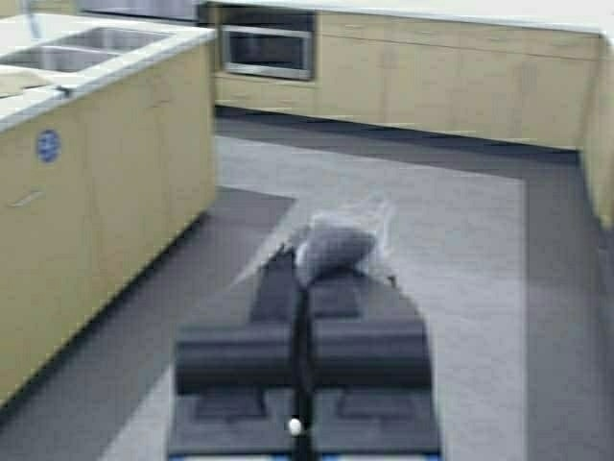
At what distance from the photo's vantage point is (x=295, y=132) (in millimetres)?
3907

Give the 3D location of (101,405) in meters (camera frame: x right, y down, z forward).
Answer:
(-0.673, 0.561, 1.829)

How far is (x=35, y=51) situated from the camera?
215.6 cm

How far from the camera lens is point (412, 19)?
350.8cm

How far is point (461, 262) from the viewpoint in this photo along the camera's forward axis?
260.1cm

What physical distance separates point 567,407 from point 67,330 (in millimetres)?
1555

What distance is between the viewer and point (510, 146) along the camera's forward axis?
3777 mm

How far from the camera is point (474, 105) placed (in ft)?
11.921

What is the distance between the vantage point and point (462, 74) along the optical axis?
11.714 ft

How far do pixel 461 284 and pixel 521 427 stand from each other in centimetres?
73.9

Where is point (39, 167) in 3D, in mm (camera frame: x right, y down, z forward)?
(-785, -133, 1680)

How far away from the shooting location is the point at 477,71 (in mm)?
3537

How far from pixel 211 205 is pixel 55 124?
1.296 metres

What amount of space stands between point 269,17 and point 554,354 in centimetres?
265.2

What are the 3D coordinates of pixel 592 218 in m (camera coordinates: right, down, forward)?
(1.272, 0.010, 2.977)

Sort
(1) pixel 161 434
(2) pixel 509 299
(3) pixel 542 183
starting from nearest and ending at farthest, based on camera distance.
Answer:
(1) pixel 161 434, (2) pixel 509 299, (3) pixel 542 183

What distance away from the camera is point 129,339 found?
2.096 m

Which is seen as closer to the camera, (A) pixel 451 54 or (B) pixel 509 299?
(B) pixel 509 299

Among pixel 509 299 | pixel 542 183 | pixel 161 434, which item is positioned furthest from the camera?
pixel 542 183

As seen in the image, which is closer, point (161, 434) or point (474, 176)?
point (161, 434)

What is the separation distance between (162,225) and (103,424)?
83.5 centimetres

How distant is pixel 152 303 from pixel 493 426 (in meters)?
1.261
